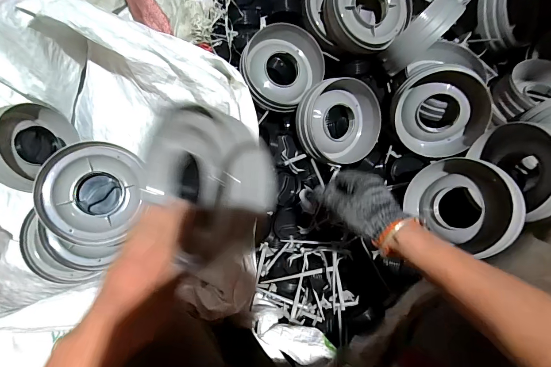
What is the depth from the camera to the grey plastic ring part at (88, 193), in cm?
50.0
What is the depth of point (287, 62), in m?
0.58
